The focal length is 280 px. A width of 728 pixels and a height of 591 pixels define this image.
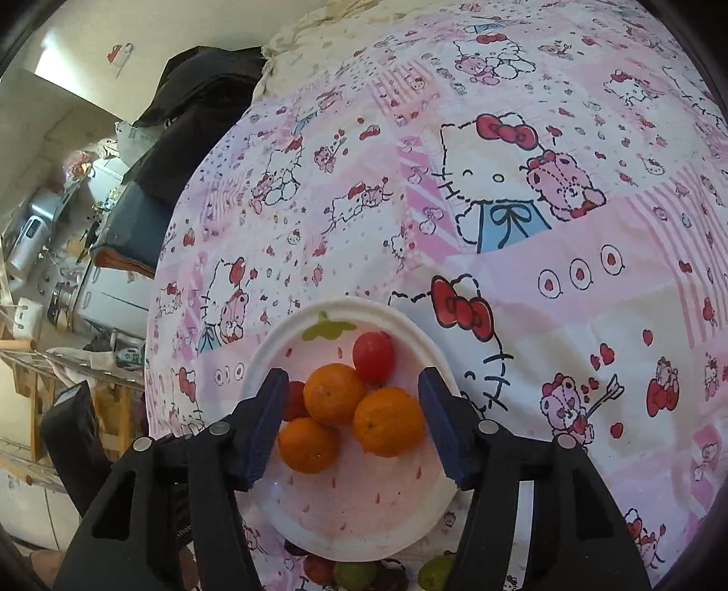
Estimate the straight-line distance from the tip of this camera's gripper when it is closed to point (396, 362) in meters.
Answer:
0.056

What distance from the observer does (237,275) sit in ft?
1.049

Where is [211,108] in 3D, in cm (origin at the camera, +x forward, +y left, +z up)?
(69.9, 48.1, 66.2)

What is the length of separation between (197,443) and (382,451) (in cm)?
11.2

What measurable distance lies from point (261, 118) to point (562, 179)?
60.1cm

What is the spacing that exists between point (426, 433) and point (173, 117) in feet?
3.982

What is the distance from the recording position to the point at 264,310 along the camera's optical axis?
0.264 metres

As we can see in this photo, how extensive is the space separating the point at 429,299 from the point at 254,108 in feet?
2.193

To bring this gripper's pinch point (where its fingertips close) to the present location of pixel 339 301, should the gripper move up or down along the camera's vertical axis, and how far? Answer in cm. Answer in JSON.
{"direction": "up", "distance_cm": 3.7}

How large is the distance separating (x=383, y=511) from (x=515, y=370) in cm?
12.7

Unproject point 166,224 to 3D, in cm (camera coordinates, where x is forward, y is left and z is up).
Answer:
(47.7, 38.9, 16.3)

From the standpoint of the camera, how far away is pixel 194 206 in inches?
16.07

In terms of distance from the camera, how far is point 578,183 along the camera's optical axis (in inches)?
4.92

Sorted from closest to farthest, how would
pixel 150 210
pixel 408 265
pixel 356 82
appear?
1. pixel 408 265
2. pixel 356 82
3. pixel 150 210

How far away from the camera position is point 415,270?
0.176m

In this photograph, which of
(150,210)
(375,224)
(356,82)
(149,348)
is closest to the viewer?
(375,224)

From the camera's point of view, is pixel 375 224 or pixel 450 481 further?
pixel 375 224

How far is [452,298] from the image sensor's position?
6.33 inches

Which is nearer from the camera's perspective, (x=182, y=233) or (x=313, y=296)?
(x=313, y=296)

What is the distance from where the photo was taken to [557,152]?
0.452 feet

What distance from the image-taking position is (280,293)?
0.859 feet

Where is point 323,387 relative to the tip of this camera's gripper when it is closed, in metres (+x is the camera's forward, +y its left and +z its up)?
(0.049, 0.020, -0.019)

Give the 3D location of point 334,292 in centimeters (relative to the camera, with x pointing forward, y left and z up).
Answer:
(22.1, 1.5, 0.7)

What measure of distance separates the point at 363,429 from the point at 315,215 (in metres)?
0.211

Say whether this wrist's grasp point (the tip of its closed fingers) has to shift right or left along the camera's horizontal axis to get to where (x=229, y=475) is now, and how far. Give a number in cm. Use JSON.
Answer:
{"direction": "left", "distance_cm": 3.6}

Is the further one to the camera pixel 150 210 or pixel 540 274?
pixel 150 210

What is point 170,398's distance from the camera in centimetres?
31.9
